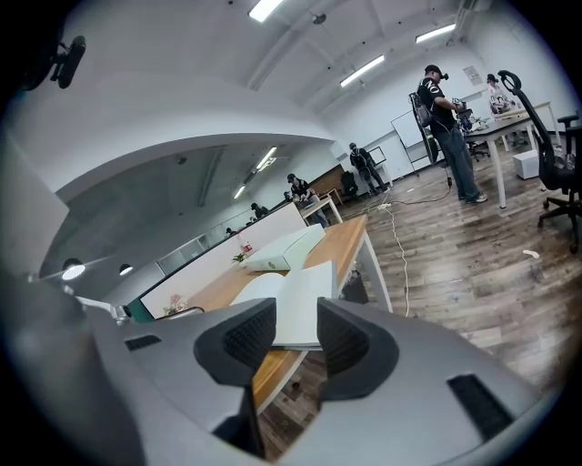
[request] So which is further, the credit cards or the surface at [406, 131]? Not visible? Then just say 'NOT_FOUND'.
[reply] NOT_FOUND
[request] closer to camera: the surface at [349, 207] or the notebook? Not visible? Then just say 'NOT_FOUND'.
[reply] notebook
